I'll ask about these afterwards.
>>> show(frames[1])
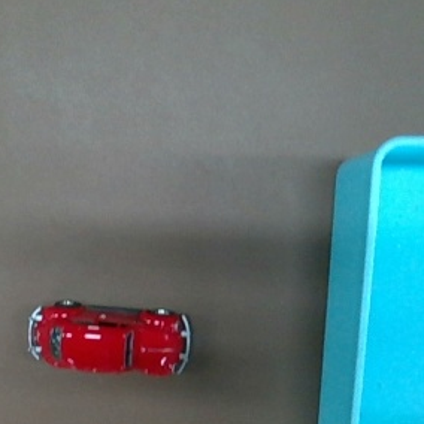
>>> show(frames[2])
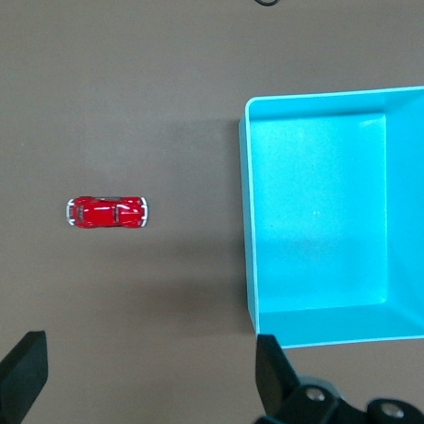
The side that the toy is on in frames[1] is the left.
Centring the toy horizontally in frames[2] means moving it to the right.
